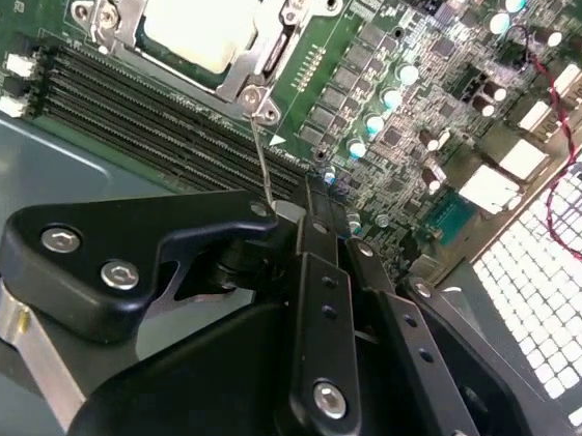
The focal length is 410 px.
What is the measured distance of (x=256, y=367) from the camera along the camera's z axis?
2.79 inches

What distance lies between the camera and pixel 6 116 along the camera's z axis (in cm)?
20.0

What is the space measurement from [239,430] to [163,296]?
4.2 centimetres

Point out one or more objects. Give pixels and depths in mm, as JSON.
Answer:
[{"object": "thin locking lever", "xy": [258, 150], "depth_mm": 206}, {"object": "cpu", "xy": [197, 20], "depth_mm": 173}]

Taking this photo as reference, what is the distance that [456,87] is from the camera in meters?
0.193

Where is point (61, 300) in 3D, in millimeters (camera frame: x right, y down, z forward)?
(-38, 14, 67)

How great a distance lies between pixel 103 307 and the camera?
0.214ft

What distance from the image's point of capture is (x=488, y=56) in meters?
0.186

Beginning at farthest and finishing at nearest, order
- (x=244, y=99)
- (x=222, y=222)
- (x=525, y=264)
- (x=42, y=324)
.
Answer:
(x=244, y=99) → (x=525, y=264) → (x=222, y=222) → (x=42, y=324)

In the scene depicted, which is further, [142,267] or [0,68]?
[0,68]

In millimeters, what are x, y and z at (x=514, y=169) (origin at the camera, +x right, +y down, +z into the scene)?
(99, -22, 183)

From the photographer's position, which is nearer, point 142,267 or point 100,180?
point 142,267

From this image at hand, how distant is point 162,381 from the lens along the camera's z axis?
0.197 feet

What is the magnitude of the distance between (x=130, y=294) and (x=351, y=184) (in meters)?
0.164

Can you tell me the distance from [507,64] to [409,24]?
47mm

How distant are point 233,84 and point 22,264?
140 millimetres

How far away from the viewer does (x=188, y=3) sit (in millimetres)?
170

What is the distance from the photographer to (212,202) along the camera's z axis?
105mm
